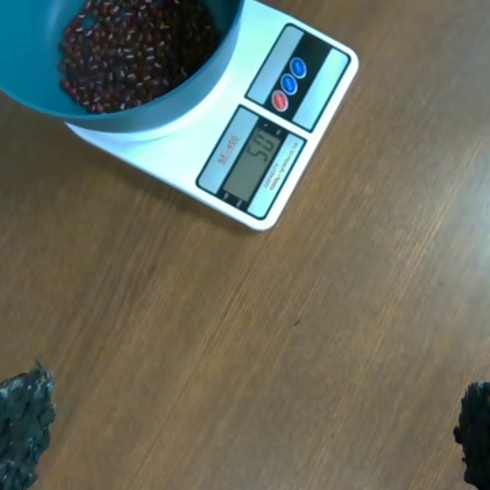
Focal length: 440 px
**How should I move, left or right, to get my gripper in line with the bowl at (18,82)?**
Left

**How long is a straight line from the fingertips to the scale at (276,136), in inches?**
About 9.8 inches

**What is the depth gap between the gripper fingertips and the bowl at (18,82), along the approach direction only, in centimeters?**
About 21.0 centimeters

